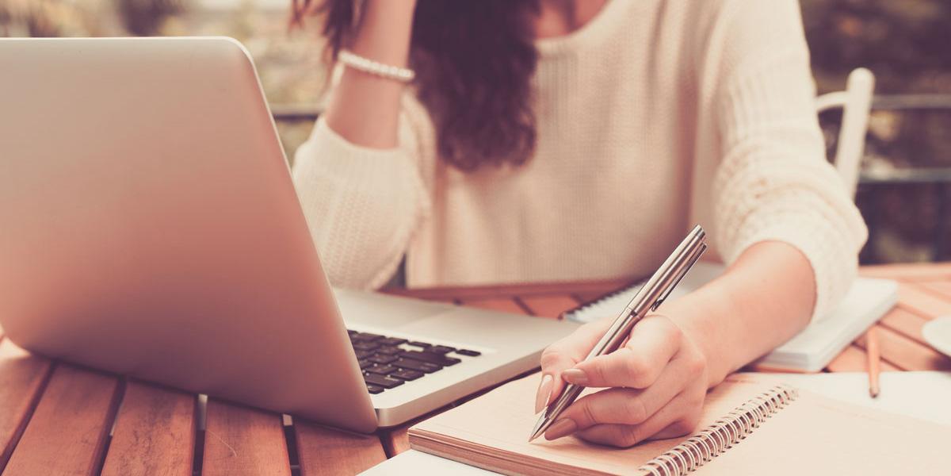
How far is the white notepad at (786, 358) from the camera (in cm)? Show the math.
Opposite edges: (572, 310), (864, 333)
Physical span across the view ≈ 27.9 cm
Span in pixels = √((864 - 572)² + (333 - 310)²) = 293 px
Focal length ≈ 850 px
Depth = focal length · physical span / span in pixels = 850 · 27.9 / 293 = 80.9 cm
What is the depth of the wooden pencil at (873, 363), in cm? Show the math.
Opposite edges: (871, 327), (876, 398)
Physical span across the view ≈ 5.8 cm
Span in pixels = √((876 - 871)² + (398 - 327)²) = 71 px
Depth = focal length · physical span / span in pixels = 850 · 5.8 / 71 = 69.4 cm
